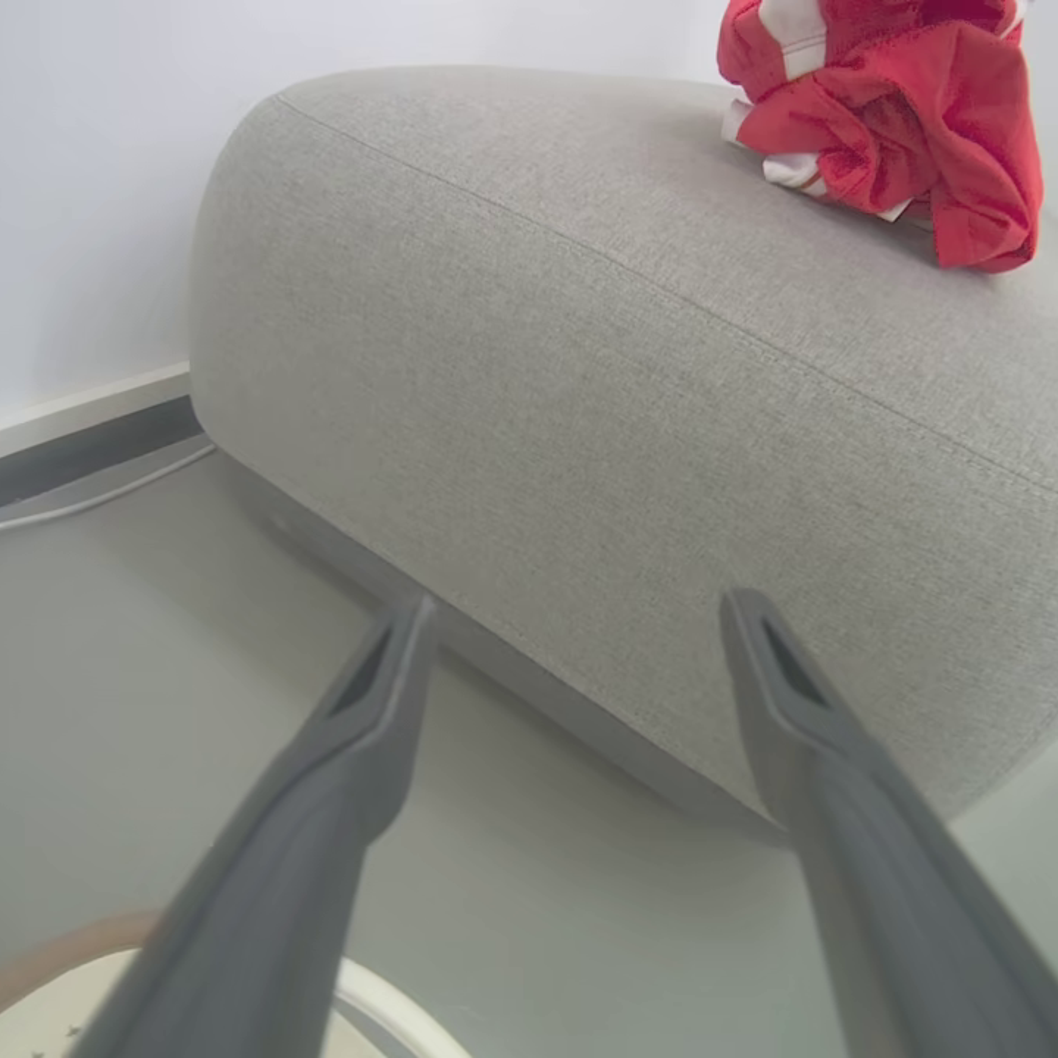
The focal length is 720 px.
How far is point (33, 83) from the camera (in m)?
0.41
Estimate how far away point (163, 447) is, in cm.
63.7
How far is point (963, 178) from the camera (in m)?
0.35
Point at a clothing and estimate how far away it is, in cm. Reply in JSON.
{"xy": [886, 122], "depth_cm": 34.3}
